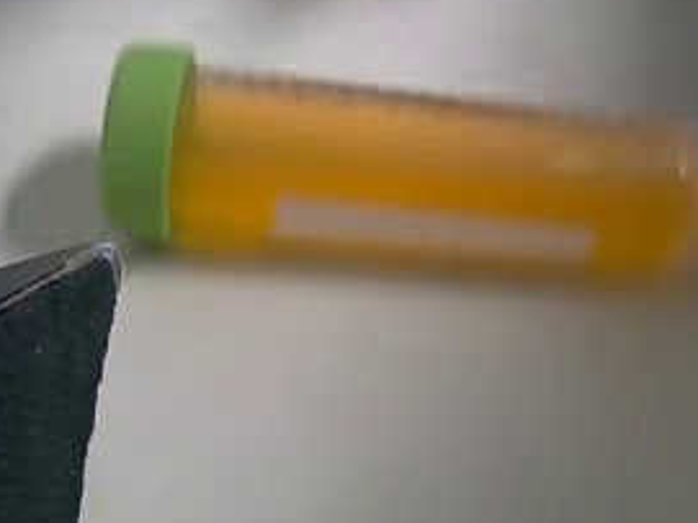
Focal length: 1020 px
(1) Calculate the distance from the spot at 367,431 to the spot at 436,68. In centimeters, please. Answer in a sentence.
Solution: It's about 9.2 centimetres.
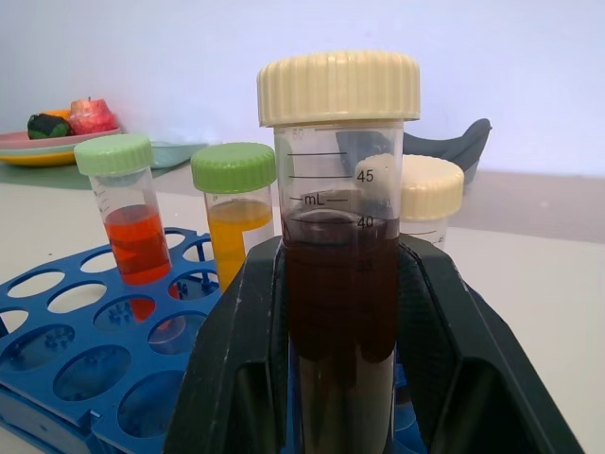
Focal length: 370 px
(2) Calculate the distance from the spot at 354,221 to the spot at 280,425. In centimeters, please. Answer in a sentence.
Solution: It's about 3.8 centimetres.
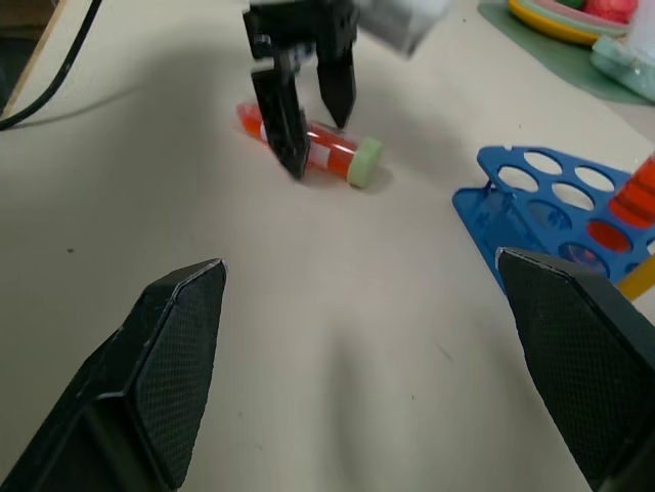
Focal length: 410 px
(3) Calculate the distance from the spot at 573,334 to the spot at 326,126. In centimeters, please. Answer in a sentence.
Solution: It's about 24.0 centimetres.
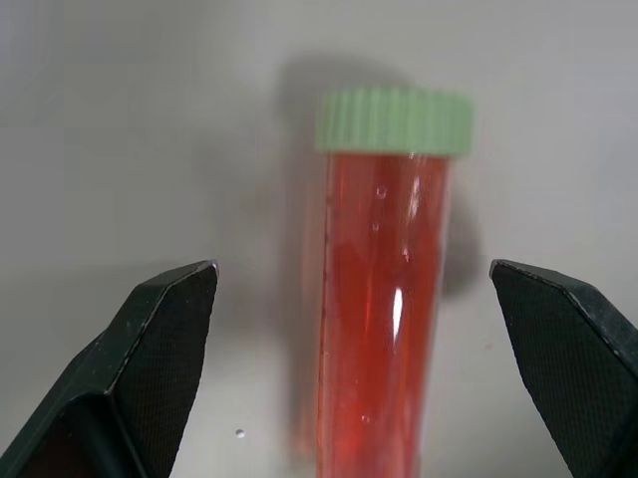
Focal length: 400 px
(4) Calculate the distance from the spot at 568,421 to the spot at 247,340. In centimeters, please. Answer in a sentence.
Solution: It's about 8.2 centimetres.
